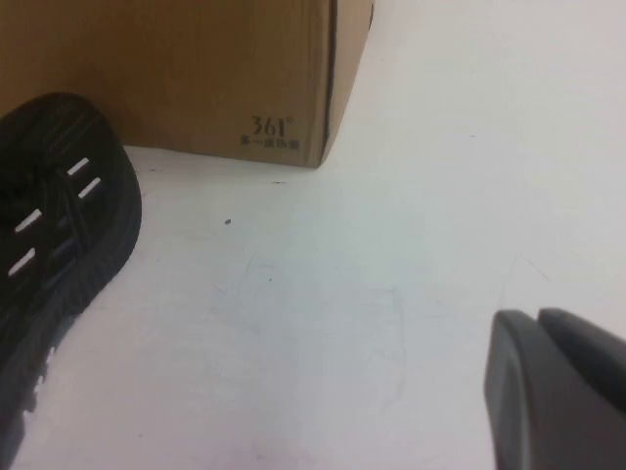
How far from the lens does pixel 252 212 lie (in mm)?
342

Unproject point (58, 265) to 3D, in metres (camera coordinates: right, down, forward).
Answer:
(-0.113, 0.011, 0.273)

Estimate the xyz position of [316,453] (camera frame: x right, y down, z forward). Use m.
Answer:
(0.005, 0.084, 0.233)

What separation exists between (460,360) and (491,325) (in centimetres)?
2.9

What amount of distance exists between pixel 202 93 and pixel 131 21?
55 mm

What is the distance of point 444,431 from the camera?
0.243 metres

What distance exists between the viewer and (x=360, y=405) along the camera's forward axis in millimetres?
250

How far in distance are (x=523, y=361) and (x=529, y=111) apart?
39.0 cm

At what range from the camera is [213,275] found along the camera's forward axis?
303mm

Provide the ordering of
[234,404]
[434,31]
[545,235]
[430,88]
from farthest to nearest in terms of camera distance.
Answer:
[434,31] → [430,88] → [545,235] → [234,404]

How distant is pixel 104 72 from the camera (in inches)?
14.27

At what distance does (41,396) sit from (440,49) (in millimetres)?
423

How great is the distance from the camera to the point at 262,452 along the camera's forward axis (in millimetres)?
232

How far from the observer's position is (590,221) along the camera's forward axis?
34.9 cm

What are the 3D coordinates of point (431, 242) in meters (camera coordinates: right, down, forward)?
(0.071, 0.000, 0.329)

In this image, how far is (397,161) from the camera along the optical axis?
0.387 metres

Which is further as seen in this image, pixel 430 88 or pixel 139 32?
pixel 430 88

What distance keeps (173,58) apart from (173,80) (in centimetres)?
1.5

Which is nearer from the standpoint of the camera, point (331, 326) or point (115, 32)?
point (331, 326)

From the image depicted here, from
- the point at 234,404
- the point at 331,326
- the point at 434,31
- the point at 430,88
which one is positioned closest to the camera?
the point at 234,404

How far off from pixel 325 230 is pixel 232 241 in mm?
53

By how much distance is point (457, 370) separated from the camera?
26.5cm
